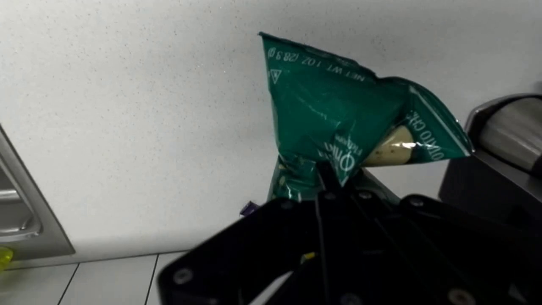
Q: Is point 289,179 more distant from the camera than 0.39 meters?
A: No
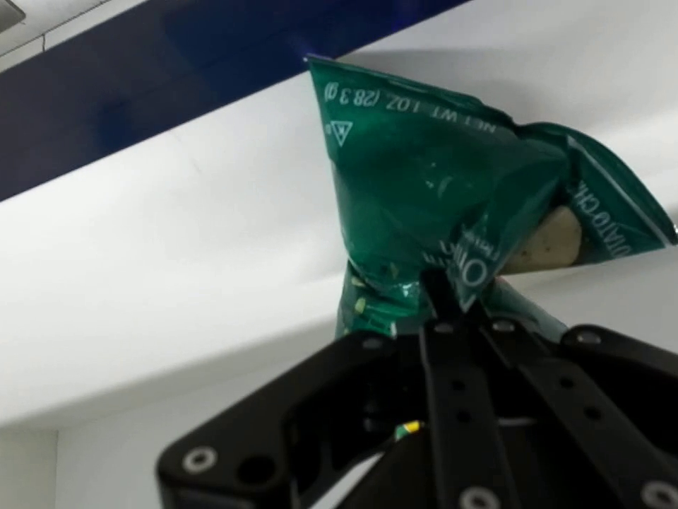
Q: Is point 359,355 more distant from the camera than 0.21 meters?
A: No
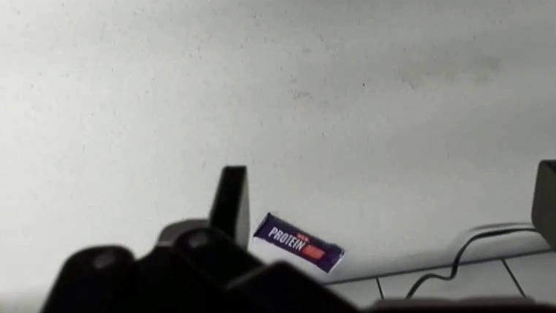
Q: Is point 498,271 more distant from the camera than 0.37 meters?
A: Yes
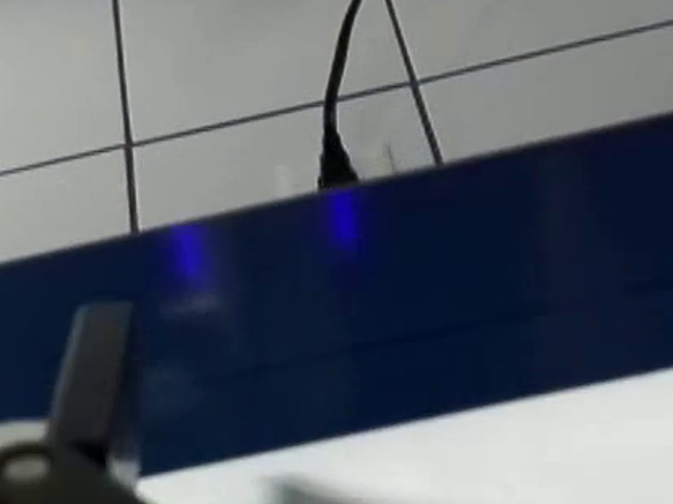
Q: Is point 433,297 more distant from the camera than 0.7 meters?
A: No
